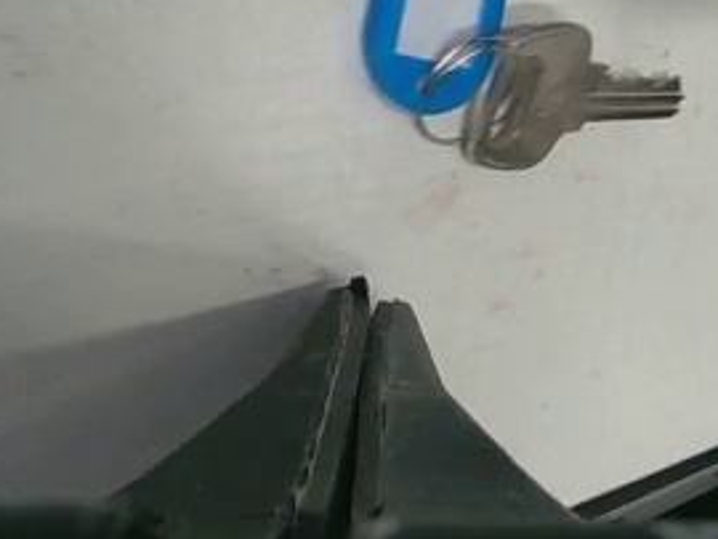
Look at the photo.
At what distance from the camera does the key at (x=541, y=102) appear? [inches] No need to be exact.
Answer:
about 6 inches
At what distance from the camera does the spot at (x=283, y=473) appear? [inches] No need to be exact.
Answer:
about 3 inches
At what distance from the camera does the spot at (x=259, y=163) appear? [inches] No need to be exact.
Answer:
about 5 inches
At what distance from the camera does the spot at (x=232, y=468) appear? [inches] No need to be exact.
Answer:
about 3 inches
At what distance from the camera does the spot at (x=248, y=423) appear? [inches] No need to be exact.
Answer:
about 4 inches
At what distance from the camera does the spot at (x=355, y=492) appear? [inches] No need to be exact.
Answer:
about 3 inches
